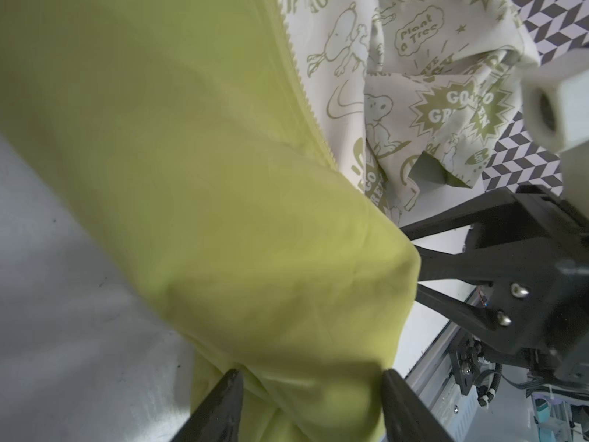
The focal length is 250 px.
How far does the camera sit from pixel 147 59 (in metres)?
0.104

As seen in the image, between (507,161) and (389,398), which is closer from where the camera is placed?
(389,398)

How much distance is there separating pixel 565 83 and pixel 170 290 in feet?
0.575

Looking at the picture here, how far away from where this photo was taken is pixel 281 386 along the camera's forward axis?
0.092 metres

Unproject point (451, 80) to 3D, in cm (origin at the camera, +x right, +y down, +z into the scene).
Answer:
(13.4, -11.1, 21.5)

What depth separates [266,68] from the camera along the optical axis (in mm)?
127

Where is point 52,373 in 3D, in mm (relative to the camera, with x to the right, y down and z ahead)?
(-95, 56, 97)

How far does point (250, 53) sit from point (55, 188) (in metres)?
0.100

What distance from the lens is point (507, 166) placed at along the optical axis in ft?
1.818

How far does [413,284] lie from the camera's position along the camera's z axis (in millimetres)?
116

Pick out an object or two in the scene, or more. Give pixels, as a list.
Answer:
- jacket [212, 192]

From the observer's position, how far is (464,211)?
0.165 meters

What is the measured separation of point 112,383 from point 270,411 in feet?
0.230

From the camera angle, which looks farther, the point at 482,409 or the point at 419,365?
the point at 482,409

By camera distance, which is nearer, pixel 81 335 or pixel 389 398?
pixel 389 398

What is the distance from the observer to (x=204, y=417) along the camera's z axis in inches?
2.49

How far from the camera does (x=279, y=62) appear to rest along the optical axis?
0.427 feet

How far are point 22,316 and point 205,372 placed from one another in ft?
0.250
